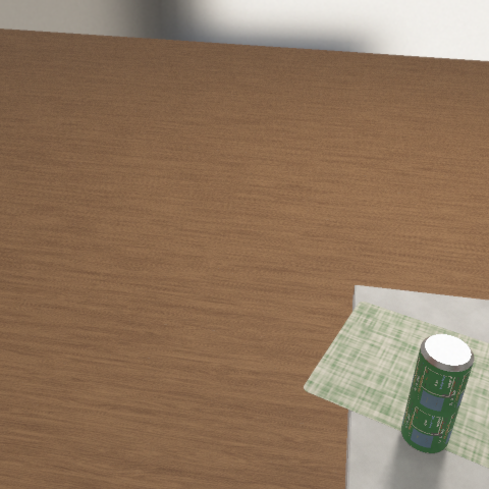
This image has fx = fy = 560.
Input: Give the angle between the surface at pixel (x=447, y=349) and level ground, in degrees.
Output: 0 deg
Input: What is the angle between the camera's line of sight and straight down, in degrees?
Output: 57 deg
